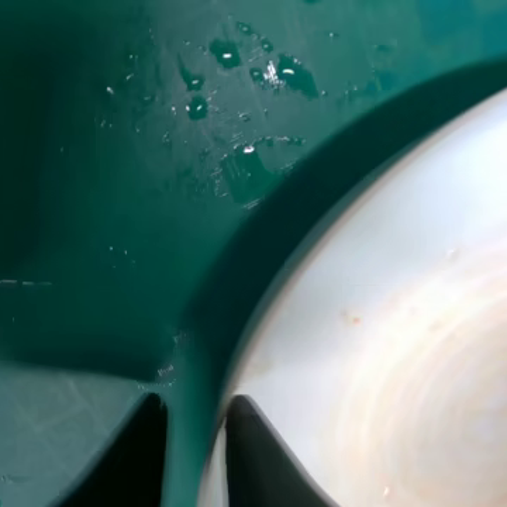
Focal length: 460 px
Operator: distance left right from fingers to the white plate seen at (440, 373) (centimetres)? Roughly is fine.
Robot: right: 7
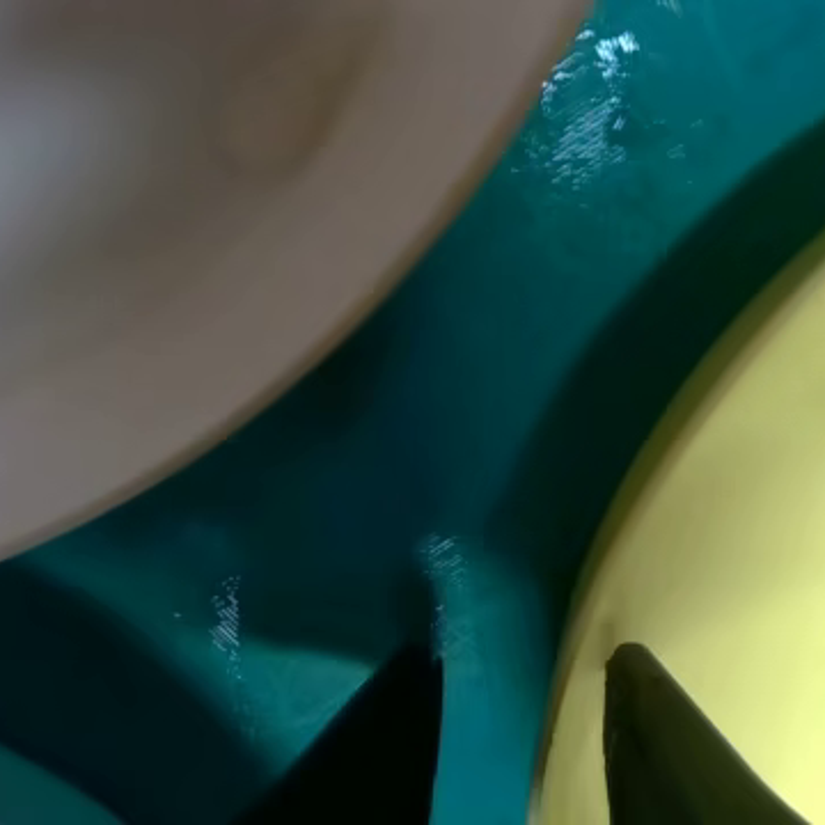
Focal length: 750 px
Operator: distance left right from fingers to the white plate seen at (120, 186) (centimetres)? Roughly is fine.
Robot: left: 4
